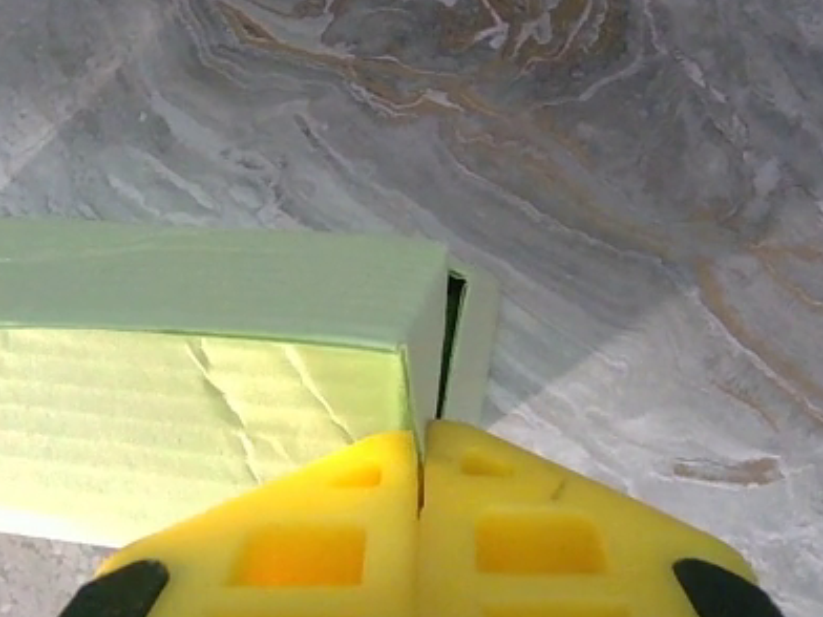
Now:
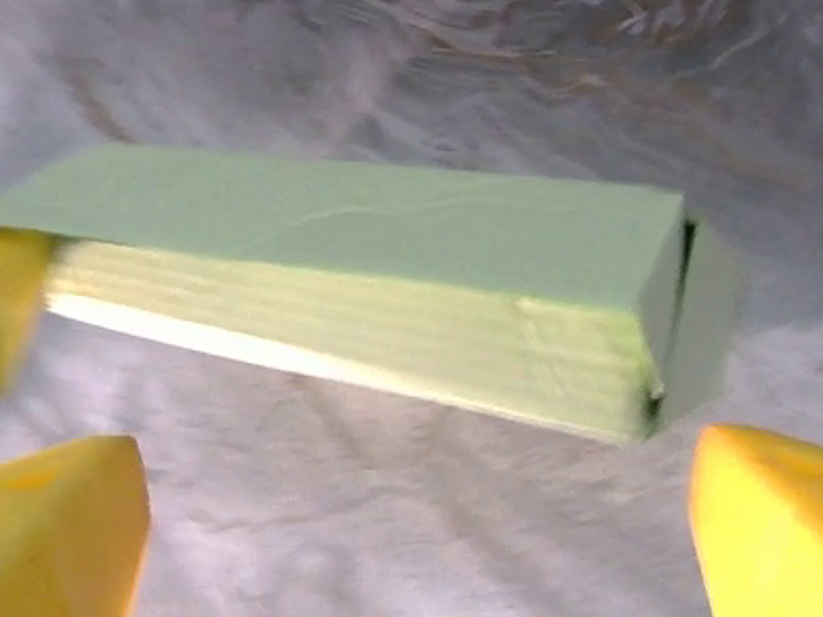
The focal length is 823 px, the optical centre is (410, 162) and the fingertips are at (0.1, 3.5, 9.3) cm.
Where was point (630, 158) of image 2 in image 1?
[476, 199]
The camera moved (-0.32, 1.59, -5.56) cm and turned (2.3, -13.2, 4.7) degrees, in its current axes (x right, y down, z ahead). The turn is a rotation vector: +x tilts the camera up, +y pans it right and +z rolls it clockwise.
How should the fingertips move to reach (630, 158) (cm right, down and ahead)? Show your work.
In image 1: (476, 199)
Lens distortion: small
Without the rotation = (476, 199) rotated by (-2.3, 13.2, -4.7) degrees = (679, 221)
Shift in y = 221 - 158 = 63 px
Pixels from centre = 221 - 162 = 59 px
Depth = (focal length * move down - pixels from centre * move ahead) / shift = (823 * 1.59 - 59 * (-5.56)) / 63 = (1308.57 - (-328.04)) / 63 = 1636.61 / 63 = 26.0 cm
Right of the camera = (x - centre x) * depth / focal length = (630 - 410) * 26.0 / 823 = 7.0 cm
Down from the camera = (y - centre y) * depth / focal length = (158 - 162) * 26.0 / 823 = -0.1 cm
Offset = (right, down, depth) - fingertips = (7.0, -0.1, 26.0) - (0.1, 3.5, 9.3) = (6.9, -3.6, 16.7) cm
Would the fingertips close on that exact spot? no
